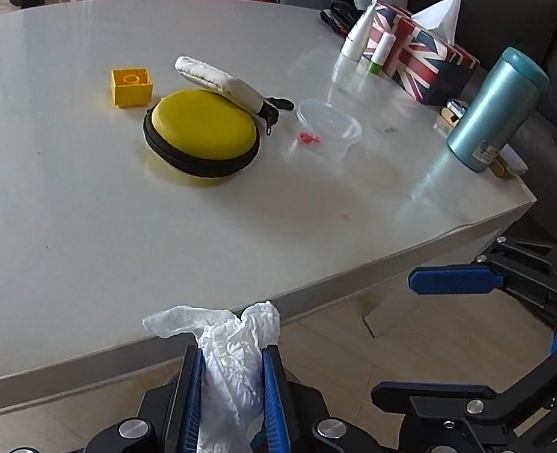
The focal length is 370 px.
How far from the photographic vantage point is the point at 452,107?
0.483m

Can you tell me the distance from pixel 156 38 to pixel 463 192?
1.292ft

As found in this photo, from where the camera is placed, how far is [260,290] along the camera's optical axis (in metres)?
0.212

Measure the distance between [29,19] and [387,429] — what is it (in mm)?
935

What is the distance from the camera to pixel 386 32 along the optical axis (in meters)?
0.498

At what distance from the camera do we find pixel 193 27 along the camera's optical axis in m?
0.439

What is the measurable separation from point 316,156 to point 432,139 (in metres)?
0.206

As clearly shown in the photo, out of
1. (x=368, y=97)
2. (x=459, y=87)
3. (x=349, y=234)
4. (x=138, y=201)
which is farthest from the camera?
(x=459, y=87)

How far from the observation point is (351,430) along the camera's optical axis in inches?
2.97

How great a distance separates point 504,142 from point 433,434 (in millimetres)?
382

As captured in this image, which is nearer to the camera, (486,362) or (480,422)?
(480,422)

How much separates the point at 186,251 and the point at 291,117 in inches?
7.57

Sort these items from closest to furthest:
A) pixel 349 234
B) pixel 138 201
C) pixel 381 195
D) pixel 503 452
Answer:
pixel 503 452 < pixel 138 201 < pixel 349 234 < pixel 381 195

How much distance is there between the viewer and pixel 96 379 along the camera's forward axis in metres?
0.168

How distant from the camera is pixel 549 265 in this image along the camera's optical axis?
0.563 ft

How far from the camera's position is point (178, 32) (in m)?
0.417

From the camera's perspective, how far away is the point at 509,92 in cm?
34.2

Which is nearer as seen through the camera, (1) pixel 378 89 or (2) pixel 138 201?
(2) pixel 138 201

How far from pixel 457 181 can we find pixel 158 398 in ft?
1.293

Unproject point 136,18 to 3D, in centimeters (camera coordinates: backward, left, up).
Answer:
(-42.1, 18.1, 29.1)

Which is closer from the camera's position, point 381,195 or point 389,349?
point 381,195

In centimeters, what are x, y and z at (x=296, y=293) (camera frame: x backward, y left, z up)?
(-22.4, -1.2, -4.1)

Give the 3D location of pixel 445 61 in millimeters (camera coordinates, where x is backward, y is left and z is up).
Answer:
(-442, -236, 233)
